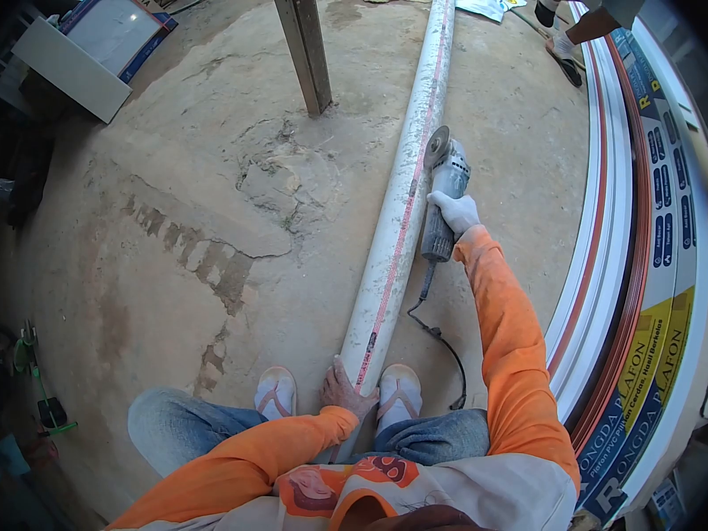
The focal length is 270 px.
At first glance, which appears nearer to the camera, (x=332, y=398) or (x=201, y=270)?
(x=332, y=398)

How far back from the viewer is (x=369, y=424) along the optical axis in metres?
0.56

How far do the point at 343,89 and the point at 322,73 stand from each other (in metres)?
0.17

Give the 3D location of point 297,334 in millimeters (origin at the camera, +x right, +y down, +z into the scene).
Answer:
(-127, 156, 595)

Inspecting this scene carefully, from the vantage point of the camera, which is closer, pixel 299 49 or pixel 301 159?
pixel 299 49

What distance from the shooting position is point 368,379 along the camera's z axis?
49.1 centimetres

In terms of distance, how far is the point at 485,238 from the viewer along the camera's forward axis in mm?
379

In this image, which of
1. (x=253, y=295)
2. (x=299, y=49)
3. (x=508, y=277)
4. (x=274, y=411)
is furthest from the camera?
(x=253, y=295)

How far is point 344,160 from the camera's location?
2.086ft

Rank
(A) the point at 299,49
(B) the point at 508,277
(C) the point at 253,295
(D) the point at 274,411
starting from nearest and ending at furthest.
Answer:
(B) the point at 508,277
(A) the point at 299,49
(D) the point at 274,411
(C) the point at 253,295

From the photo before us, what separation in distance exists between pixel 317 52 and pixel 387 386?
2.414ft

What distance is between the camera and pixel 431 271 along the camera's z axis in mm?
462

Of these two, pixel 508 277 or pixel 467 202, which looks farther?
pixel 467 202

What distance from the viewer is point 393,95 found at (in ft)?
2.14

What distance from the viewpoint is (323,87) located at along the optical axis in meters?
0.56

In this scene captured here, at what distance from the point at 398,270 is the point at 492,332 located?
21.4 centimetres

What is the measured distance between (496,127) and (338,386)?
0.78 metres

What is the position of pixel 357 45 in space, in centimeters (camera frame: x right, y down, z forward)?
(1.6, -72.4, 67.6)

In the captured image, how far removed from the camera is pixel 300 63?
0.45 meters

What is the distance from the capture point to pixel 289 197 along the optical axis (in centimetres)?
60.3

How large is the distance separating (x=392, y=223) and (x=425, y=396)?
391 millimetres

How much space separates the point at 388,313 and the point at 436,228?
0.589 feet

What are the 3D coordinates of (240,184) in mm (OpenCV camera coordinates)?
(-287, -208, 628)
